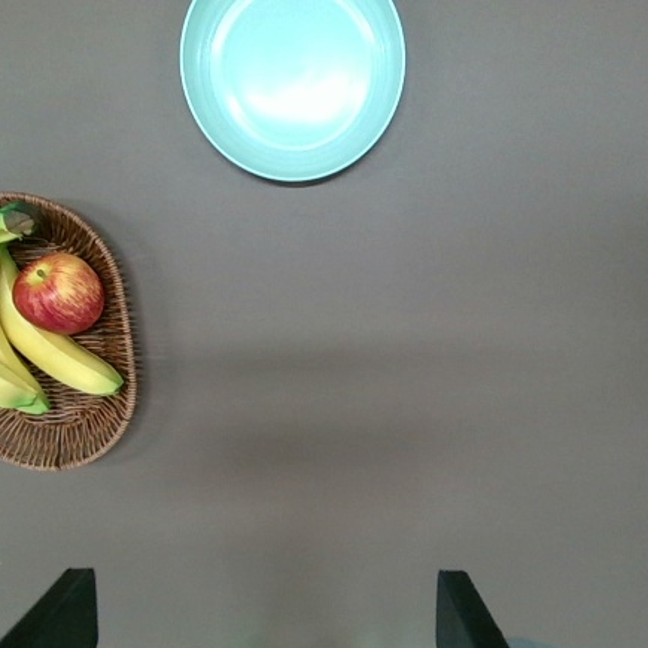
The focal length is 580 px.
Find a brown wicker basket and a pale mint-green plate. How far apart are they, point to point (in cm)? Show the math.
Brown wicker basket: pixel (81, 428), depth ≈ 60.6 cm
Pale mint-green plate: pixel (292, 82), depth ≈ 52.2 cm
Difference in the image plane ≈ 39.3 cm
Depth difference = 60.6 - 52.2 = 8.4 cm
Straight-line distance = sqrt(difference in the image plane^2 + depth difference^2) = sqrt(39.3^2 + 8.4^2) = 40.2 cm
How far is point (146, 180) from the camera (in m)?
0.552
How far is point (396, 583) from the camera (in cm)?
65.6
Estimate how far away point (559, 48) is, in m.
0.510
